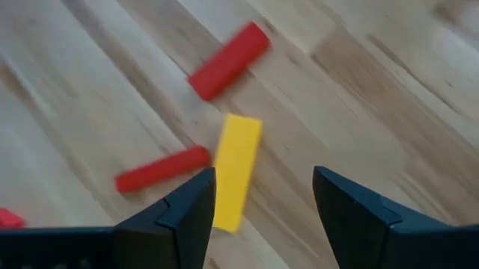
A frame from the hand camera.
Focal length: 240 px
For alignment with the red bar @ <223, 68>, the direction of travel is left.
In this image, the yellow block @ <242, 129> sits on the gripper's left.
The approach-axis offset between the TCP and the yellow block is 3.5 inches.
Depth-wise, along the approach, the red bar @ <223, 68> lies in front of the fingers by 4.6 inches.
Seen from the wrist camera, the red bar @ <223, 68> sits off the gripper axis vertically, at 1.4 inches up.
